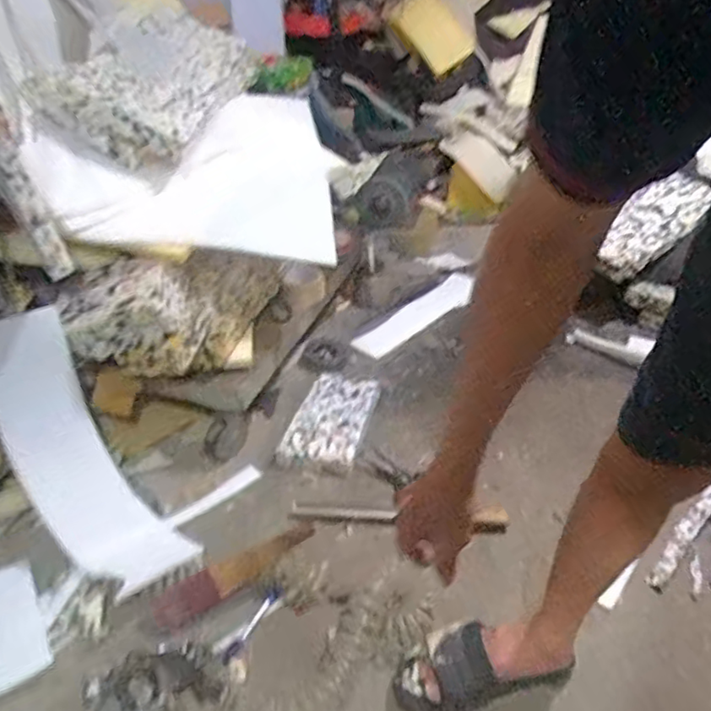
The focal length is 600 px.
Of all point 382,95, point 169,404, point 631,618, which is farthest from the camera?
point 382,95

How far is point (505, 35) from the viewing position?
8.294 feet

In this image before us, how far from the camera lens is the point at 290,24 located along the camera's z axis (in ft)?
6.969

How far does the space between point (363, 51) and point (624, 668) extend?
2245mm

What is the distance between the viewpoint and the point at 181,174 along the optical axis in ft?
3.892

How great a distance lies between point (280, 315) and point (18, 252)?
51.5 cm

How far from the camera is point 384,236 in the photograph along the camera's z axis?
6.099 ft

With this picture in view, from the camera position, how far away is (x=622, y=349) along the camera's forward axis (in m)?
1.587

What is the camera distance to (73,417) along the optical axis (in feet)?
3.548

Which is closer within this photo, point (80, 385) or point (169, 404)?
point (80, 385)

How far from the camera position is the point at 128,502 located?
1.088m

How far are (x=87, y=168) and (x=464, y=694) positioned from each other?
1.036 metres

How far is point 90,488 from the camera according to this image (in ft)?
3.520

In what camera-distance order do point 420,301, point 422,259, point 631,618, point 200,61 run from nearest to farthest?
point 631,618 < point 200,61 < point 420,301 < point 422,259

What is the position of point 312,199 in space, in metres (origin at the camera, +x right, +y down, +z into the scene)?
(-0.121, -0.436, 1.680)

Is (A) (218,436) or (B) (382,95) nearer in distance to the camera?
(A) (218,436)

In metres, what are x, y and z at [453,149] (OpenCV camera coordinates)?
(0.381, -0.795, 2.312)

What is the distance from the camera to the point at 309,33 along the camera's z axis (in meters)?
2.202

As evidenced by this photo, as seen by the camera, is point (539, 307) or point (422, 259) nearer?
point (539, 307)

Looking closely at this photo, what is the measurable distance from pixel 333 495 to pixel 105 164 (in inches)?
28.94

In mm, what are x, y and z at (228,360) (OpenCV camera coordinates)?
(-243, 11, 1156)

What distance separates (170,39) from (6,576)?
3.826 ft

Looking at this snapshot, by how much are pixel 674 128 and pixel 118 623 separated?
1.067m
